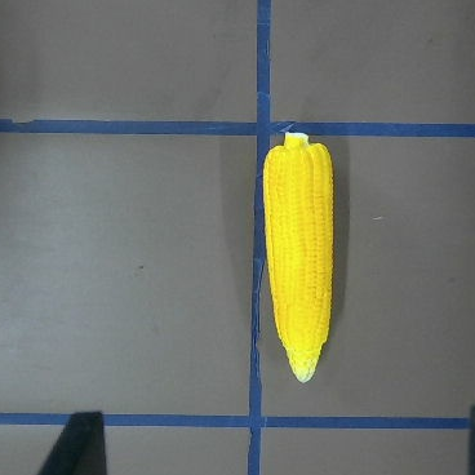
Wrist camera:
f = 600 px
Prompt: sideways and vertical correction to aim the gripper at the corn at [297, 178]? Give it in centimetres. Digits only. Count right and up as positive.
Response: +2.7, +5.3

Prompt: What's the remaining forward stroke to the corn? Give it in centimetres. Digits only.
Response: 25.9

